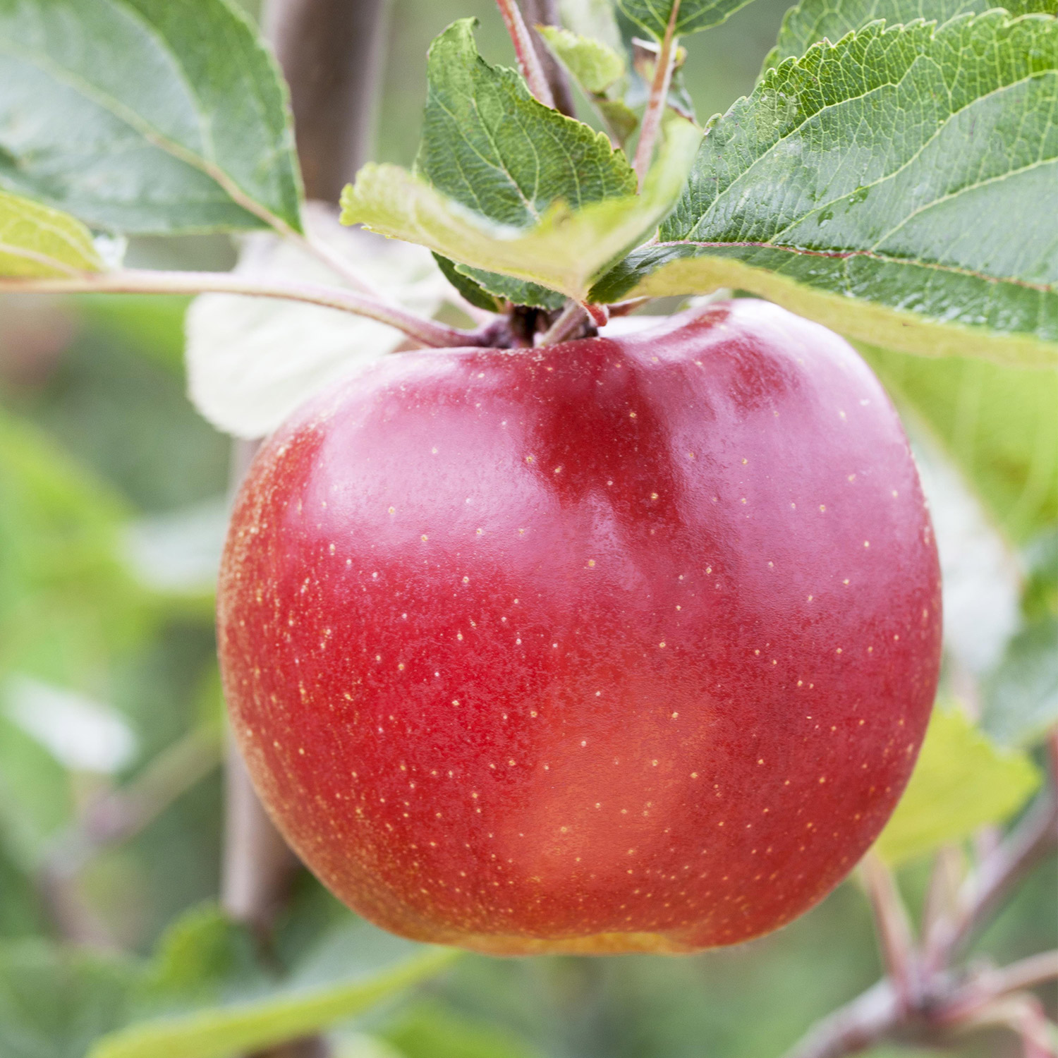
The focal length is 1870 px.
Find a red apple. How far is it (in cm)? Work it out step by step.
Position in the image: (590, 633)
Edge pixels: (235, 712), (933, 554)
Apparent span = √((933 - 235)² + (712 - 554)²) = 716 px
Physical span ≈ 8.1 cm
Distance from the camera = focal length · physical span / apparent span = 1870 · 8.1 / 716 = 21.2 cm
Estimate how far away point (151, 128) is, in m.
0.254
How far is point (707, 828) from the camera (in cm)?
21.4
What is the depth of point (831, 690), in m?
0.212
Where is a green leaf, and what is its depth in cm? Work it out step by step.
Position in the image: (532, 245)
Edge pixels: (342, 220), (669, 207)
Apparent span = √((669 - 342)² + (220 - 207)²) = 327 px
Physical span ≈ 3.1 cm
Distance from the camera = focal length · physical span / apparent span = 1870 · 3.1 / 327 = 17.7 cm
